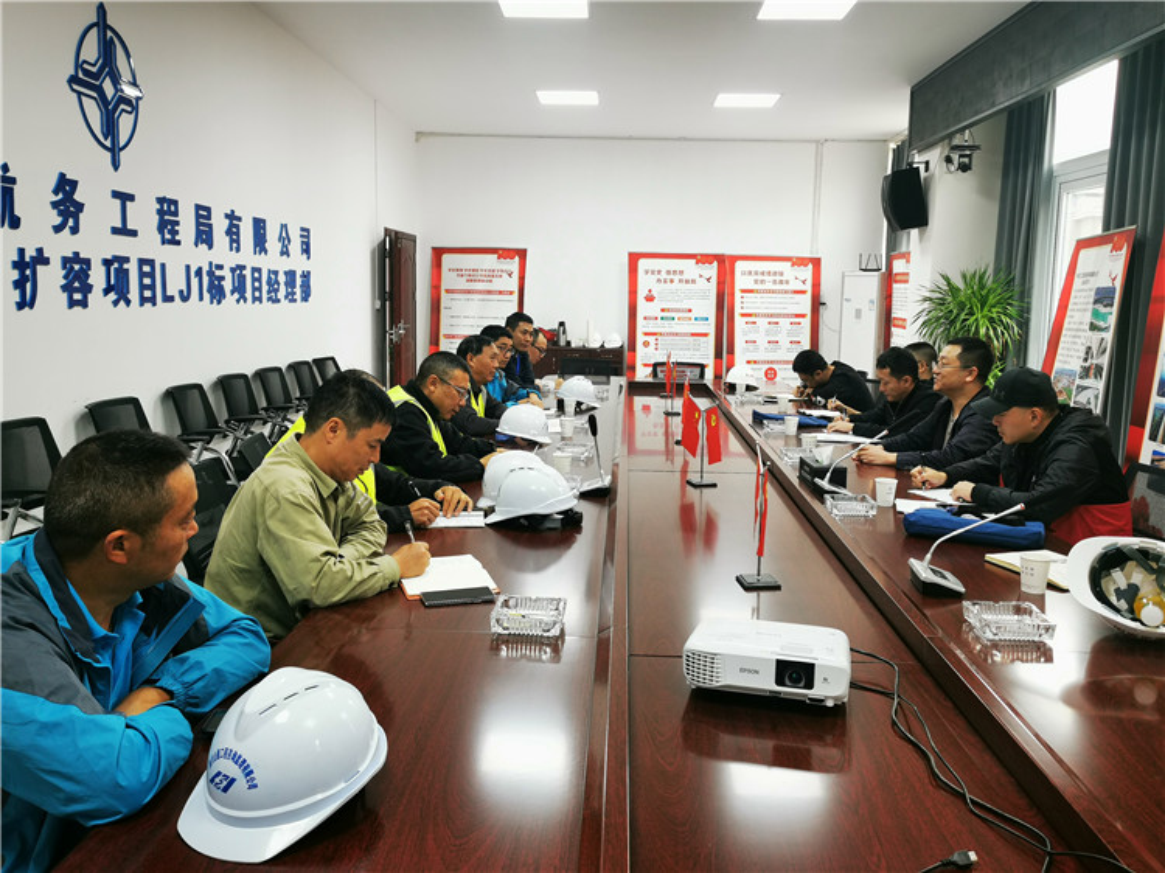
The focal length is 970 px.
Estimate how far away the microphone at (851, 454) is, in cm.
323.2
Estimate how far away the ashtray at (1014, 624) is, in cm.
205.8
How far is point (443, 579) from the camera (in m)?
2.379
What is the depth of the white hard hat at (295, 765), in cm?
125.4
